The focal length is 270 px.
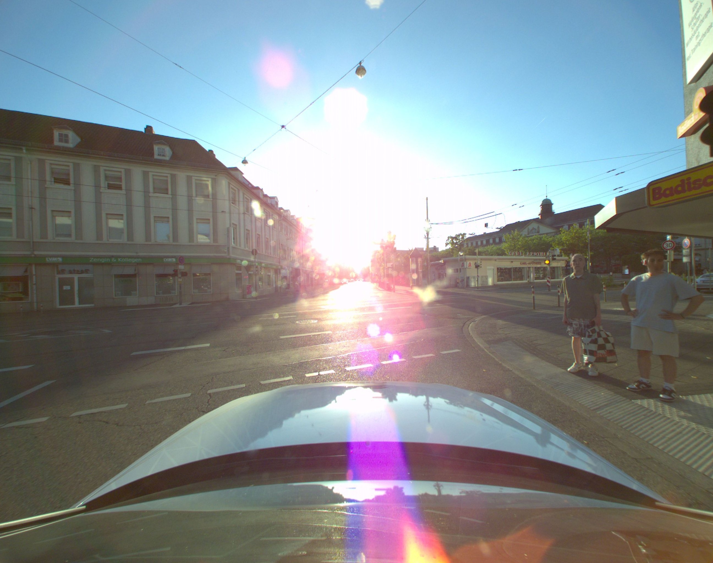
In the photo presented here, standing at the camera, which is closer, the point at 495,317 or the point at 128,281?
the point at 495,317

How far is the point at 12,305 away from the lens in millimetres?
18016

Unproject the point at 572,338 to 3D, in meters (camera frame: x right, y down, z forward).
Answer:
(3.37, 0.92, 4.26)

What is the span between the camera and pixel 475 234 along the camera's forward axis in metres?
25.8

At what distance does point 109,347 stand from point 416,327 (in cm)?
810

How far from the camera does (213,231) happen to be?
75.3 feet

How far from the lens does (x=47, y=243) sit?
1879 centimetres

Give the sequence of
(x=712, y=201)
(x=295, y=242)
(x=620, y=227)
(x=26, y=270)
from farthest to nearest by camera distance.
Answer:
(x=295, y=242) > (x=26, y=270) > (x=620, y=227) > (x=712, y=201)

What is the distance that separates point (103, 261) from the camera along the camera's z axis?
19.6 metres

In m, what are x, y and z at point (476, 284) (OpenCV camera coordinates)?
(14.91, 0.61, 34.58)

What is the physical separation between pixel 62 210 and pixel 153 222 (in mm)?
5257

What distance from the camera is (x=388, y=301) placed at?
16.8m

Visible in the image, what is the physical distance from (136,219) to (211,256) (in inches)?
228

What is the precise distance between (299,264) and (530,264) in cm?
3835

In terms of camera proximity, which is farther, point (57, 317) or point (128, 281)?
point (128, 281)

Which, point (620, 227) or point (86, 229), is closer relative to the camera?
point (620, 227)

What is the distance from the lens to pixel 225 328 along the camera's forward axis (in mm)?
8734

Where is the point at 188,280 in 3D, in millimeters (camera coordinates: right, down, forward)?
(-14331, 17, 22141)

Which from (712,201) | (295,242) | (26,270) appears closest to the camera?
(712,201)

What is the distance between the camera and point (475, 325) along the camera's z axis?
8.31m

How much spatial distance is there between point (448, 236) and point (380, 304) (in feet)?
147

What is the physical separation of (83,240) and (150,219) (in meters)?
4.39

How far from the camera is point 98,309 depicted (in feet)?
61.3
